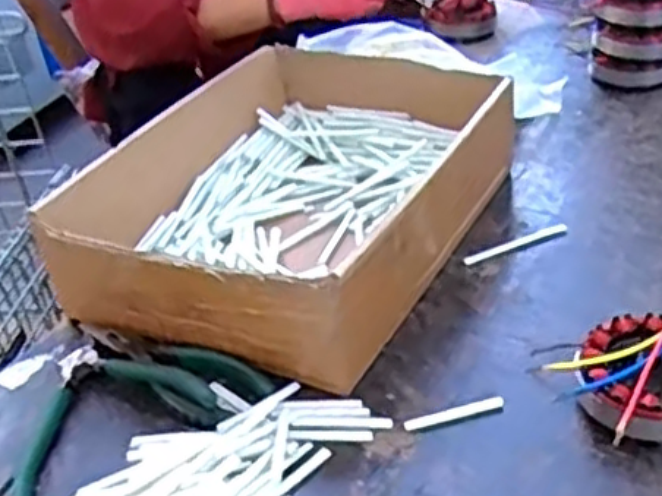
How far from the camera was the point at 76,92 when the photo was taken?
124.5 cm

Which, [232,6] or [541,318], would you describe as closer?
[541,318]

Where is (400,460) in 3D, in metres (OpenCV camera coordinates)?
(0.040, 0.121, 0.508)

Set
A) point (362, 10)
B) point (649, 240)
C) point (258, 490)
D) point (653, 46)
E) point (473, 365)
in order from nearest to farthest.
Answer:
point (258, 490) < point (473, 365) < point (649, 240) < point (653, 46) < point (362, 10)

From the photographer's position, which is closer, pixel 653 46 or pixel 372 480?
pixel 372 480

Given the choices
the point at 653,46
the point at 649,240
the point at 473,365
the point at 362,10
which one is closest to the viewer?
the point at 473,365

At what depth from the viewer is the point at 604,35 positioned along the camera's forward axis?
0.84 meters

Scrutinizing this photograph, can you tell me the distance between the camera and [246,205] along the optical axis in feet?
2.40

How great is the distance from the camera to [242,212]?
0.72 meters

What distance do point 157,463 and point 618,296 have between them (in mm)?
322

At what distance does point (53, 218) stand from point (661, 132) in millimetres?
523

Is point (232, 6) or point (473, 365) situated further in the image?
point (232, 6)

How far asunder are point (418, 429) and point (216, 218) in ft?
0.89

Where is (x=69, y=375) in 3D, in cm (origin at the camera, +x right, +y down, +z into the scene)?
(-16.9, 8.3, 59.4)

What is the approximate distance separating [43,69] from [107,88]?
123 millimetres

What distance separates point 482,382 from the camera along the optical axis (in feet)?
1.80

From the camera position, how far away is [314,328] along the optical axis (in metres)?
0.53

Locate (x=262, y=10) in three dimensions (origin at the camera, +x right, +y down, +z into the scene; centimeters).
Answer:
(-7.8, -27.2, 102.4)

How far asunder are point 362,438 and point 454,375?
7.7cm

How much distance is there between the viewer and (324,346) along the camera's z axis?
20.99 inches

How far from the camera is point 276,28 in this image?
1020 millimetres

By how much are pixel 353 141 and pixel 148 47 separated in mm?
410

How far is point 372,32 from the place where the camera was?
32.35 inches
